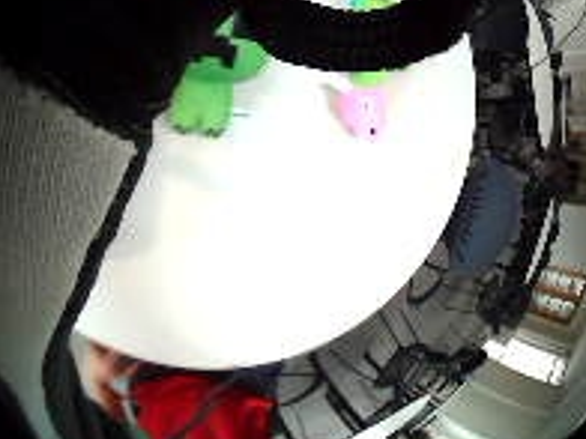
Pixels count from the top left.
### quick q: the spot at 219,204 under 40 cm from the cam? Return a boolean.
true

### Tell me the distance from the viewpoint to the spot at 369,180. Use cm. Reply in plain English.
It's about 36.0 cm away.

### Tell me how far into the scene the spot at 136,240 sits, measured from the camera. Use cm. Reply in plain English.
Depth: 27.5 cm.

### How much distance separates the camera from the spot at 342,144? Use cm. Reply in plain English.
It's roughly 32.5 cm from the lens.

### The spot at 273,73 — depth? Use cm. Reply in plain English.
26.6 cm.

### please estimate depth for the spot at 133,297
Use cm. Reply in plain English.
Around 29.3 cm.

